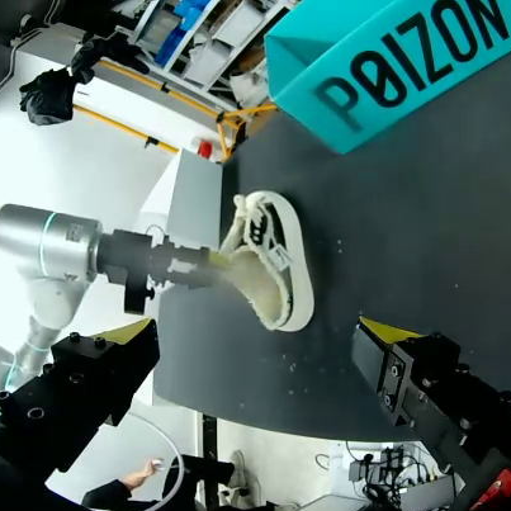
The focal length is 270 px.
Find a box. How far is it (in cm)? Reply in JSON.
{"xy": [237, 23], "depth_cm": 162.4}
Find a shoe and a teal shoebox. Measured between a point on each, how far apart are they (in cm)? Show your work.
Shoe: pixel (263, 246), depth ≈ 38.4 cm
Teal shoebox: pixel (339, 71), depth ≈ 27.7 cm
Gap in the image plane ≈ 23.7 cm
Depth gap = 38.4 - 27.7 = 10.7 cm
Straight-line distance = sqrt(gap in the image plane^2 + depth gap^2) = sqrt(23.7^2 + 10.7^2) = 26.0 cm
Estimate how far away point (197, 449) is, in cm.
136.7
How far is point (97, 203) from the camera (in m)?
1.690
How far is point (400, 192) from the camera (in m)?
0.306
